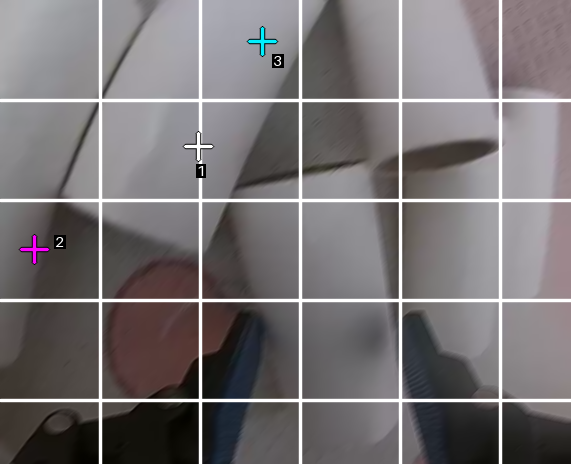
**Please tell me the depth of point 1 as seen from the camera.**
9 cm.

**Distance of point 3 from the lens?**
9 cm.

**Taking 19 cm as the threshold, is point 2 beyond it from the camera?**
No.

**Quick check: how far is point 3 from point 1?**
3 cm.

